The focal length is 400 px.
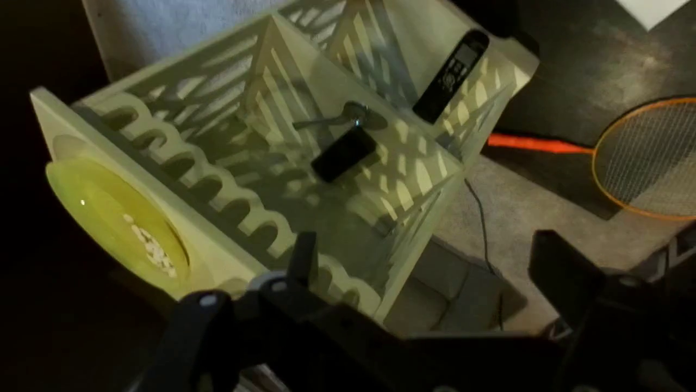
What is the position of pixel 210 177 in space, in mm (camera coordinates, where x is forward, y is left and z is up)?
(438, 154, 23)

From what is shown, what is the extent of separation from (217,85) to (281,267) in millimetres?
415

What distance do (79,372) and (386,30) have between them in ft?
4.980

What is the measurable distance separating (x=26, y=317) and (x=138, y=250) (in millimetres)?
1452

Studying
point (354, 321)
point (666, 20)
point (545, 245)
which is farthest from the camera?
point (666, 20)

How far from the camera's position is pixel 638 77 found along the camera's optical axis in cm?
74.2

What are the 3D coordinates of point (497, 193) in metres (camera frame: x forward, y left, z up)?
(1.593, -0.586, 0.020)

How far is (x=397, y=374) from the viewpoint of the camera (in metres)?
0.074

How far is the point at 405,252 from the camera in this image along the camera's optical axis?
53.7cm

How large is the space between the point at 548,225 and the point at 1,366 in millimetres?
1995

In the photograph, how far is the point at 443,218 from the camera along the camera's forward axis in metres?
1.833

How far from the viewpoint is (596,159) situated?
0.889 meters

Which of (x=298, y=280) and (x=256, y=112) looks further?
(x=256, y=112)

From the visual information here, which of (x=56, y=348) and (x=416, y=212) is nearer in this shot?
(x=416, y=212)

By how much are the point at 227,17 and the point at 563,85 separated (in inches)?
60.78

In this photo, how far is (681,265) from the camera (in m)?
1.295

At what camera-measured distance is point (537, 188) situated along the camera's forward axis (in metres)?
1.481

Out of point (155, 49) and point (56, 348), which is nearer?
point (56, 348)

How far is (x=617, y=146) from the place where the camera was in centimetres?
84.7

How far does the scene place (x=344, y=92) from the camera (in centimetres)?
63.0

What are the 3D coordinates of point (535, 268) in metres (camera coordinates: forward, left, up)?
(0.158, -0.073, -0.028)

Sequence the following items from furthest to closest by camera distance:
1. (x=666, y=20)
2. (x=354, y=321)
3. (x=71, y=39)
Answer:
(x=71, y=39), (x=666, y=20), (x=354, y=321)

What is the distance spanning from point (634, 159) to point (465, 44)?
442 mm
